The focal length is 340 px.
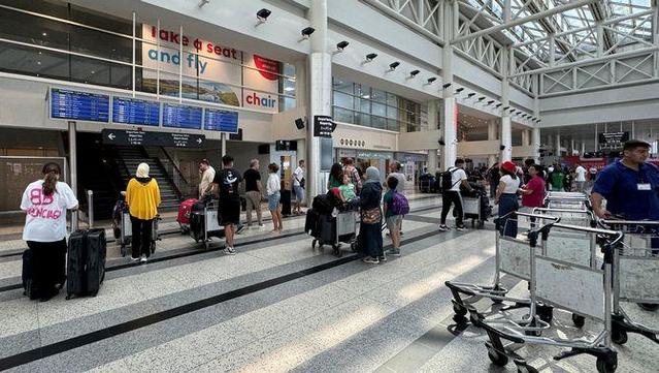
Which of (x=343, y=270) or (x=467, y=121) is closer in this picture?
(x=343, y=270)

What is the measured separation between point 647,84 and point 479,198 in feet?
80.1

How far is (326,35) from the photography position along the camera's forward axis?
10.9 meters

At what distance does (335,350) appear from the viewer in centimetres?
254

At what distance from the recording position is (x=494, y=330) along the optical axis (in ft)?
7.27

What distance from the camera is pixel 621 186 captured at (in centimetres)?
324

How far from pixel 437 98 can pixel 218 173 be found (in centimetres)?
1439

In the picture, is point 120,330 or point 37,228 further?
point 37,228

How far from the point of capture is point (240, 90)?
13570mm

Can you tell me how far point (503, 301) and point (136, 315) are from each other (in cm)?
347

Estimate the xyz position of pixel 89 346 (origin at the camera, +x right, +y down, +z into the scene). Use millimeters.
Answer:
(-1859, 1237, 2611)

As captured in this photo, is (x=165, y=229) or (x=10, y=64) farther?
(x=10, y=64)

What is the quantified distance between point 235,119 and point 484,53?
17.1 metres

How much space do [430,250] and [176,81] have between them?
1073 centimetres

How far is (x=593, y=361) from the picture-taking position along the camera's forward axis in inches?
92.7

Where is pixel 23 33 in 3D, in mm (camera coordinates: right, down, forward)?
(-8806, -4388, 9703)

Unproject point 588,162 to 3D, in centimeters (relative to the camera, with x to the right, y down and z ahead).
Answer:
(1633, -150, 2130)

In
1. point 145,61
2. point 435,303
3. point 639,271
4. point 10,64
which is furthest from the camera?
point 145,61

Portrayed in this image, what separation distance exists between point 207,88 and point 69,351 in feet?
38.1

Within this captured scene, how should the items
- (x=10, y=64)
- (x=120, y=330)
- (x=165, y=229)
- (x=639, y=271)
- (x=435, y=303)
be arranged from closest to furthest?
(x=639, y=271), (x=120, y=330), (x=435, y=303), (x=165, y=229), (x=10, y=64)

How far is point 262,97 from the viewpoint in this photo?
14.3 metres

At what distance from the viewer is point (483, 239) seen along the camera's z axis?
6.64m

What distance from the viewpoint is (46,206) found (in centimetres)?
355
